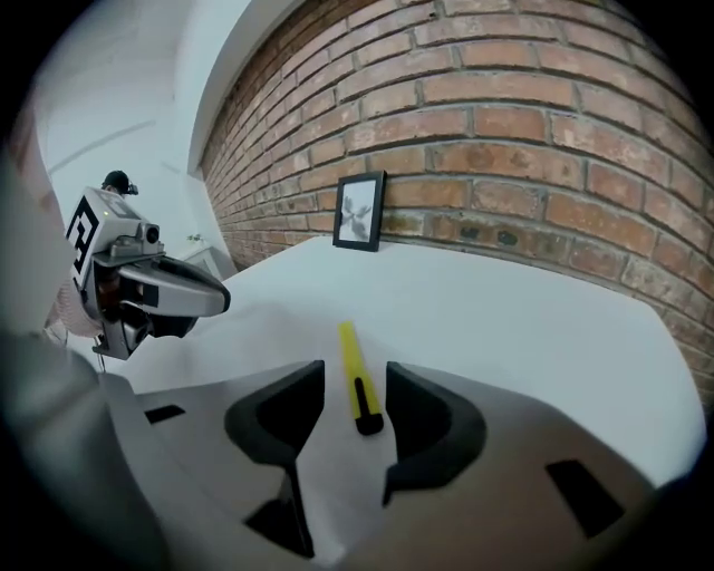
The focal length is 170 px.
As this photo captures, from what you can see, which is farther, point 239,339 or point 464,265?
point 464,265

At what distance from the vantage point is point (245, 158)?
0.533 metres

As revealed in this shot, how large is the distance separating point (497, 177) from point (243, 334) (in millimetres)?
405

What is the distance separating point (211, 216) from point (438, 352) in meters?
1.961

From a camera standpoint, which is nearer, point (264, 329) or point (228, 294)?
point (228, 294)

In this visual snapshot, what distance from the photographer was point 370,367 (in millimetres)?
127

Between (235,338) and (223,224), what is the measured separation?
4.901 ft

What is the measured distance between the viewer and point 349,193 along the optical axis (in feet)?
1.061

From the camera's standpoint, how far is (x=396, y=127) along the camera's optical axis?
22.4cm

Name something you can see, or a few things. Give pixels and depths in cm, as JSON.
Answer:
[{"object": "knife", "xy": [354, 363], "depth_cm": 13.1}]

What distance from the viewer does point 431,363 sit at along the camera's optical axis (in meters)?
0.121

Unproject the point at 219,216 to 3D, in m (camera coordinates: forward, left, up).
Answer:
(1.165, 1.213, 0.579)

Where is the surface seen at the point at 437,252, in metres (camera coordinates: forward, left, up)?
(0.279, -0.140, 0.054)

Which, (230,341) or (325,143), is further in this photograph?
(325,143)

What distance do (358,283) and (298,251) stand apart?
0.228 meters

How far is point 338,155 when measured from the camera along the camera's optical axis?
31.6cm

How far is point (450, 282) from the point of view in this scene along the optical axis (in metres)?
0.203

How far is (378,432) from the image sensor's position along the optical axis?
0.086 m
